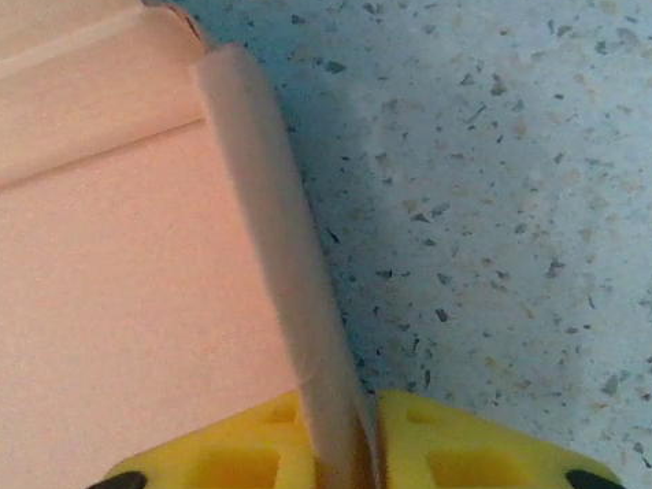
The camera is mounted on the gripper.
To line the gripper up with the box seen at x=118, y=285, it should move 5.0 cm to the left and 0.9 cm up.
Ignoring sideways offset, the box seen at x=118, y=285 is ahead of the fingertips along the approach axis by 2.7 cm.
